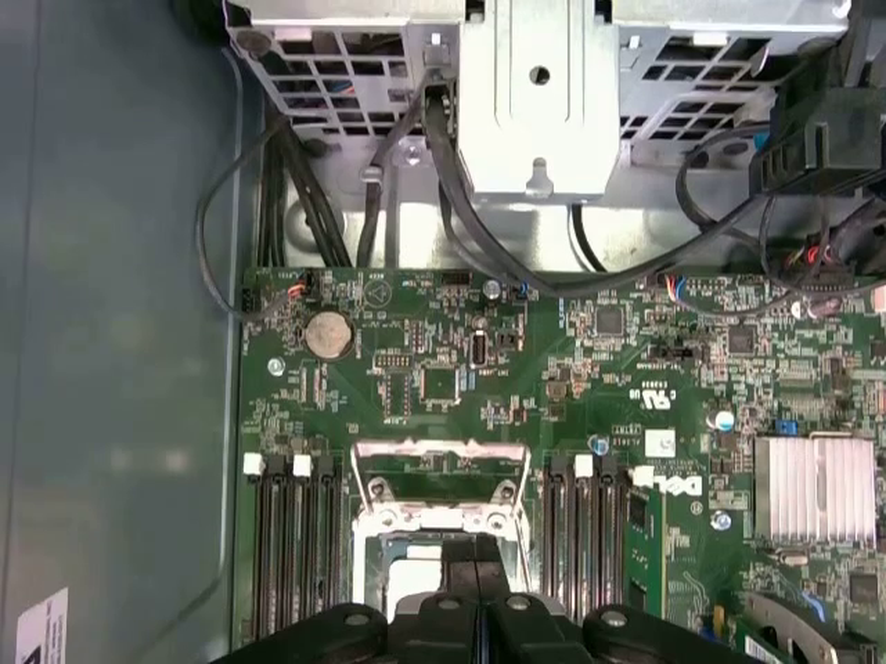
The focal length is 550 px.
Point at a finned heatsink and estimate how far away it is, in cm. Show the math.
Location: (817, 484)
Edge pixels: (814, 438), (815, 542)
Size in pixels = √((815 − 814)² + (542 − 438)²) = 104 px
True size ≈ 4.3 cm
Distance = focal length × true size ÷ size in pixels = 550 × 4.3 ÷ 104 = 22.7 cm
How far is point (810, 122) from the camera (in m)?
0.17
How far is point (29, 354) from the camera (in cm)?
12.4
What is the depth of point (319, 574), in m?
0.23
